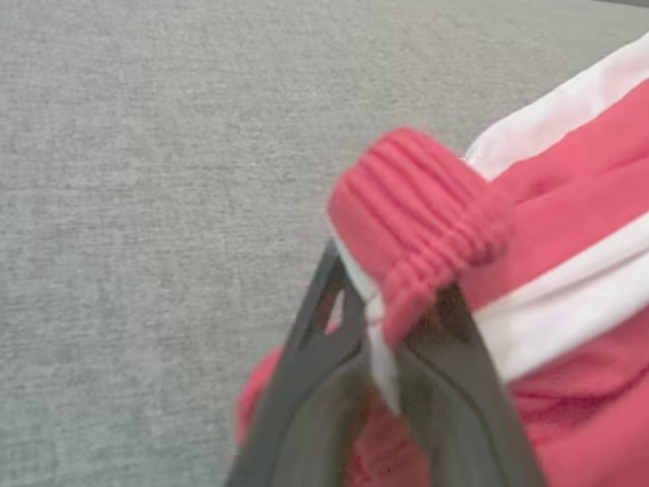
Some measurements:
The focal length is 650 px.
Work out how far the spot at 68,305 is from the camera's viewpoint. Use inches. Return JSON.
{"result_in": 5.5}

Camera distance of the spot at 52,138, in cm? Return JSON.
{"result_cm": 16.2}

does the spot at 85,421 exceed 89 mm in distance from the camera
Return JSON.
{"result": true}

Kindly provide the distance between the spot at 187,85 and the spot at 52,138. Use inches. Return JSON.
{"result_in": 1.6}

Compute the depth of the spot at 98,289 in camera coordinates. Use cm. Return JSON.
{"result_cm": 14.4}

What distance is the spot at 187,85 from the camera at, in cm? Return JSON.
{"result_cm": 18.5}

